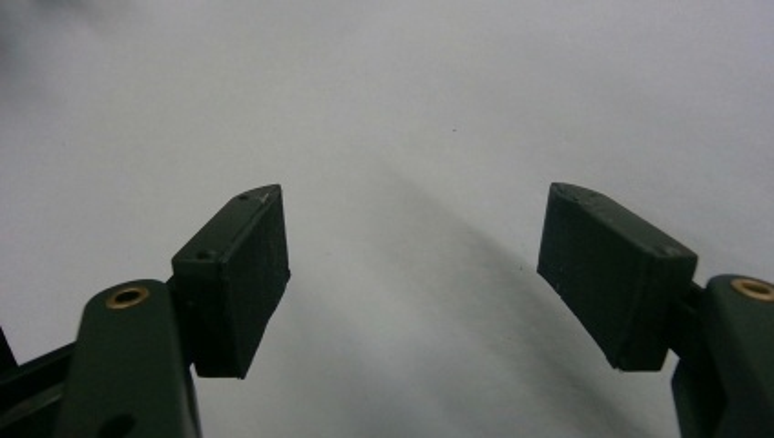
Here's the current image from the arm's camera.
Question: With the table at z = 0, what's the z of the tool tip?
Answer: The drop is 2.5 cm.

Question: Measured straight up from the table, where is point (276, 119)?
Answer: Its height is 0.0 cm.

